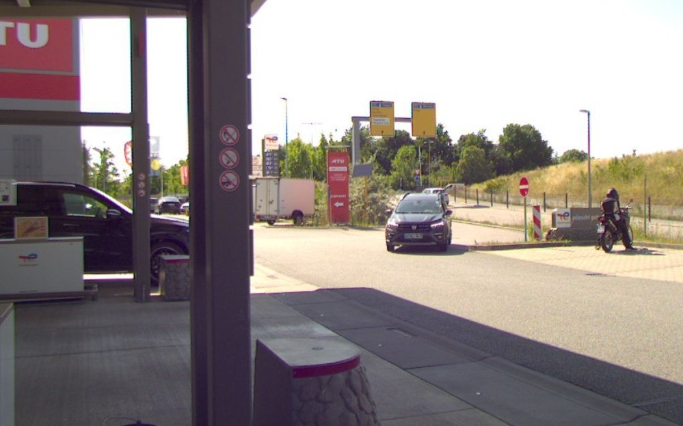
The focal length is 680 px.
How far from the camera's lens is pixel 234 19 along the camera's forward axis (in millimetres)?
3461

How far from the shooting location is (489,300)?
32.7 ft

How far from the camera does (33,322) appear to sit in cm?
838

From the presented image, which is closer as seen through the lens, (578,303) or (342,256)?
(578,303)

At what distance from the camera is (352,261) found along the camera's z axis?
53.5 ft

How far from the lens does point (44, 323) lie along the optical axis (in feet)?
27.4

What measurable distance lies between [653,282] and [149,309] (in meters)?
8.44

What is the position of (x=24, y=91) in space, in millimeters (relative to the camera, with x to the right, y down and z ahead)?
(-12773, -4750, 27659)

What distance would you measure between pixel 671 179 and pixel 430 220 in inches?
1481

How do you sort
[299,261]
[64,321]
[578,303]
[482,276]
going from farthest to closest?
[299,261], [482,276], [578,303], [64,321]

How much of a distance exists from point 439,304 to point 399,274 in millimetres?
4059

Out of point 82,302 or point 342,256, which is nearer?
point 82,302

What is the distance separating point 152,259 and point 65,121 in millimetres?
2873

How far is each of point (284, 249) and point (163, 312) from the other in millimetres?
10911

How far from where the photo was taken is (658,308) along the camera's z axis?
9105mm

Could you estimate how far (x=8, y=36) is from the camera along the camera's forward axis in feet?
90.0

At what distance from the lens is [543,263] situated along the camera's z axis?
1575 cm

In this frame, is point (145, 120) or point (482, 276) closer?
point (145, 120)

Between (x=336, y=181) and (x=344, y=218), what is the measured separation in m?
1.79

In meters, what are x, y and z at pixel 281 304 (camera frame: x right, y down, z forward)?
(-0.85, 1.27, 9.79)

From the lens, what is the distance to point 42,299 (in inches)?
385

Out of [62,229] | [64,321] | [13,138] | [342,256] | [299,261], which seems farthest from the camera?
[13,138]

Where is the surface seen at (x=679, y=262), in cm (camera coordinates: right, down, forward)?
(759, 107, 1505)
